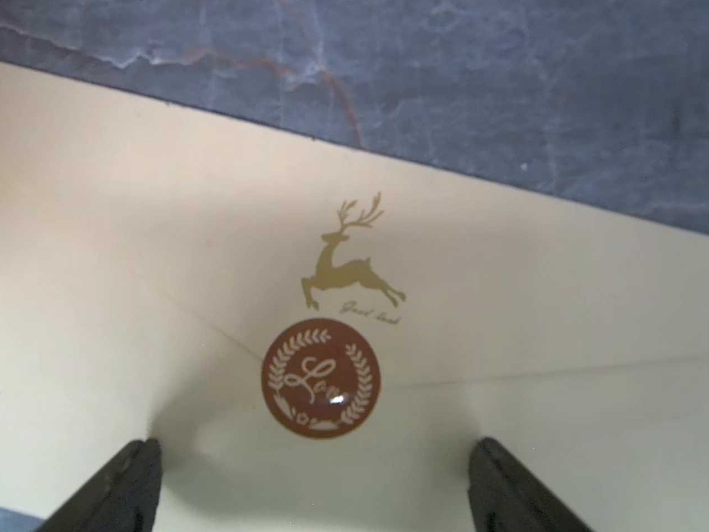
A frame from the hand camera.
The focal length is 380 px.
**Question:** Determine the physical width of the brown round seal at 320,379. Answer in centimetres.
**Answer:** About 3.0 centimetres.

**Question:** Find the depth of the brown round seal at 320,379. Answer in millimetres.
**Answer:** About 96 millimetres.

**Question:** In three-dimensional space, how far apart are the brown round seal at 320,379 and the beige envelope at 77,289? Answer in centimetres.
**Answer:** About 6.6 centimetres.

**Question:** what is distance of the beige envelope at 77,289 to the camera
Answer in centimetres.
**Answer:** About 9.6 centimetres.

